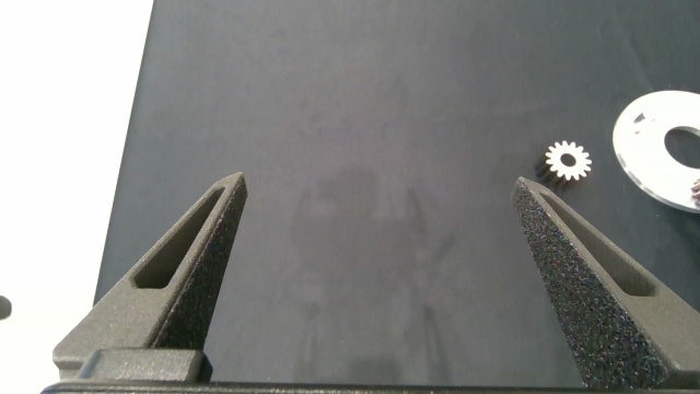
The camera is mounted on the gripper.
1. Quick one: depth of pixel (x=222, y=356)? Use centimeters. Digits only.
31.5
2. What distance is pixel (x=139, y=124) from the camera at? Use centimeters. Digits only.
40.9
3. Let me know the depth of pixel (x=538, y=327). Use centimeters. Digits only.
31.2
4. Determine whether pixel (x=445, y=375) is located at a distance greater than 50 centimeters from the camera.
no
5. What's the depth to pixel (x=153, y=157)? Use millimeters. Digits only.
392
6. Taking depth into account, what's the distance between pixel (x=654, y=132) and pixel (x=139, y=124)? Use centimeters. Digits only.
56.7
